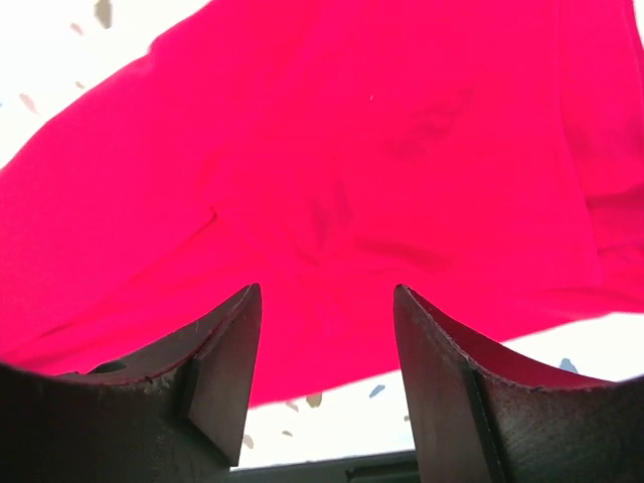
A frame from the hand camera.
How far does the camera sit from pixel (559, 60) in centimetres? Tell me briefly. It's roughly 19.2 centimetres from the lens.
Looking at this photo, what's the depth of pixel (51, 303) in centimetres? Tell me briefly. 27.3 centimetres or so.
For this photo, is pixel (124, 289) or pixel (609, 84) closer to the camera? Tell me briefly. Pixel (609, 84) is closer to the camera.
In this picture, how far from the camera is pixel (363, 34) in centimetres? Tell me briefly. Depth: 19.3 centimetres.
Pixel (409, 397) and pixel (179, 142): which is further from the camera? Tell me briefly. Pixel (179, 142) is farther.
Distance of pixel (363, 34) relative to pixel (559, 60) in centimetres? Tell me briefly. Around 9.7 centimetres.
